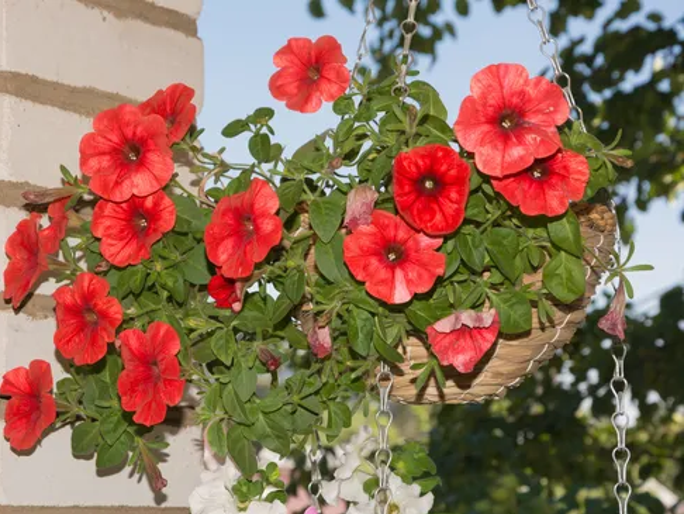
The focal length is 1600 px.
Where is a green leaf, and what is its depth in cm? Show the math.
Pixel: (504, 251)
Edges: (494, 227), (514, 280)
Size in pixels = √((514 - 494)² + (280 - 227)²) = 57 px
Real size ≈ 3.7 cm
Distance = focal length × real size / size in pixels = 1600 × 3.7 / 57 = 103.9 cm
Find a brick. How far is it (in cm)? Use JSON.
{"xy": [10, 473], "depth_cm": 116.3}
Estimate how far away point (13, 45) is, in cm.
120.4
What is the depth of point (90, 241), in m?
1.147
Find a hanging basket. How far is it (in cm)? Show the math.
Pixel: (515, 347)
Edges: (408, 403), (614, 242)
Size in pixels = √((614 - 408)² + (403 - 242)²) = 261 px
Real size ≈ 18.3 cm
Distance = focal length × real size / size in pixels = 1600 × 18.3 / 261 = 112.2 cm
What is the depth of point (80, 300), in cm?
111.4
